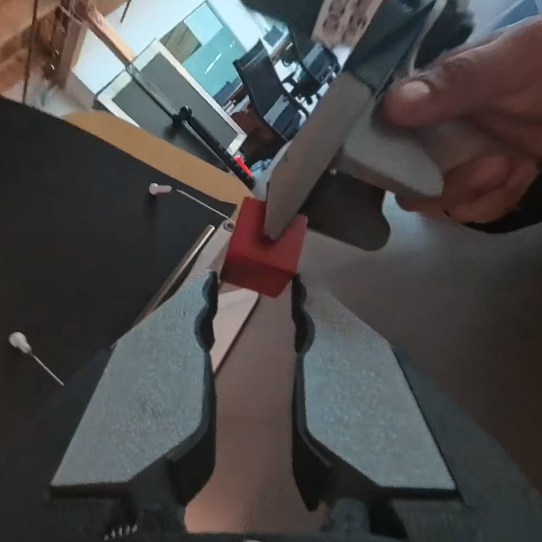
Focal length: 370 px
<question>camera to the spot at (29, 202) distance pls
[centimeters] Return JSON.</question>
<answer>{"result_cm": 33.8}</answer>
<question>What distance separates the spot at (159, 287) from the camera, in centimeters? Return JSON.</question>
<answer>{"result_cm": 31.6}</answer>
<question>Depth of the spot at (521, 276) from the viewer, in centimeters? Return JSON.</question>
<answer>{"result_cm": 20.9}</answer>
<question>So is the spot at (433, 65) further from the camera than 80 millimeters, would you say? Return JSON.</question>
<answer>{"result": true}</answer>
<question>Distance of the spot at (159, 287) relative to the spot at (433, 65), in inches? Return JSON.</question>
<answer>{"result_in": 9.7}</answer>
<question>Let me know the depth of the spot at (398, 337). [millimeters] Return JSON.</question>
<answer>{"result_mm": 236}</answer>
